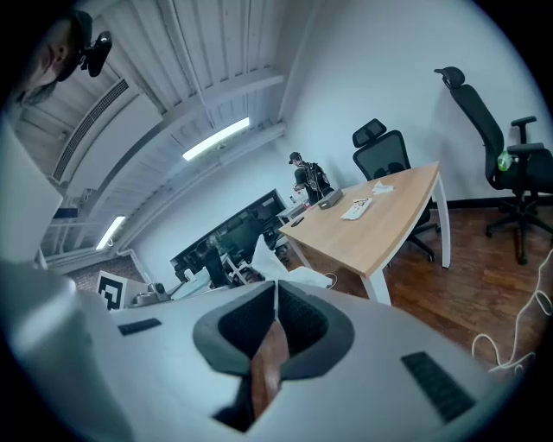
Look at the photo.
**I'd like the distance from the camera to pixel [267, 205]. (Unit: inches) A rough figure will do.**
Approx. 134 inches

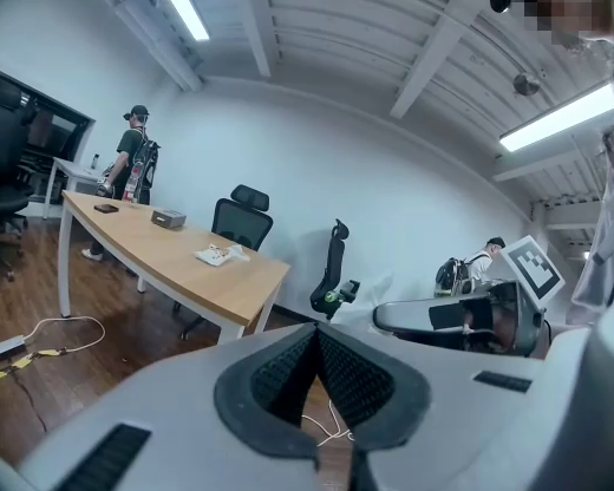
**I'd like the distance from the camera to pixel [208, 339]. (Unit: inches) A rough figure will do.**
Approx. 46 inches

